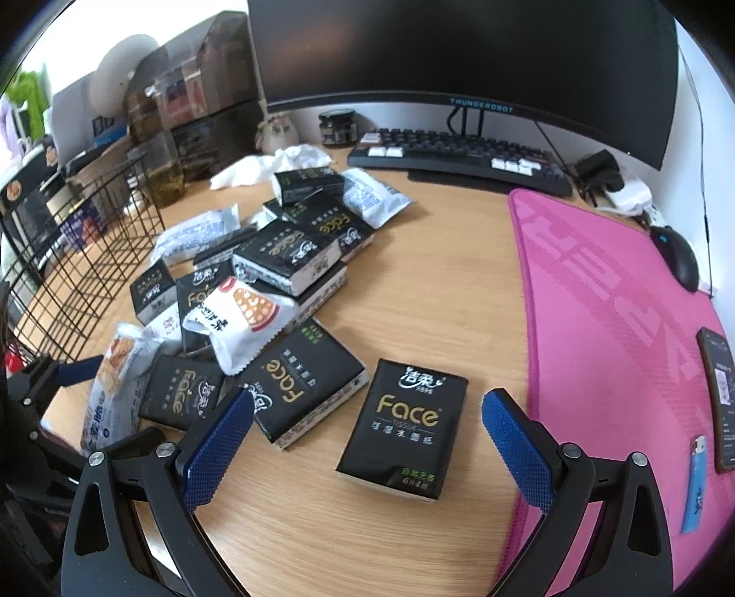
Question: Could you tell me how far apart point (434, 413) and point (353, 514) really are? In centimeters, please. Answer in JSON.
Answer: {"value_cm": 6.4}

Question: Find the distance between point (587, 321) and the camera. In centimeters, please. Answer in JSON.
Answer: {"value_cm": 16.5}

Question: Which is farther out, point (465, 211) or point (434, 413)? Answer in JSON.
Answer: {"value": "point (465, 211)"}

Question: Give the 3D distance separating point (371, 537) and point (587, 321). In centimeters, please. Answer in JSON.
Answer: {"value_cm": 20.1}

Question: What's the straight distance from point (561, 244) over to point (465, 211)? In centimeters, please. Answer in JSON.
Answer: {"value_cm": 10.5}

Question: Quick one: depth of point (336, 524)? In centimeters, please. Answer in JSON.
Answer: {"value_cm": 10.7}

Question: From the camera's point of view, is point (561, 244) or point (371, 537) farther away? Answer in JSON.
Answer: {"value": "point (561, 244)"}

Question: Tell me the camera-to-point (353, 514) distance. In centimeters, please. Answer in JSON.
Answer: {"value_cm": 11.0}

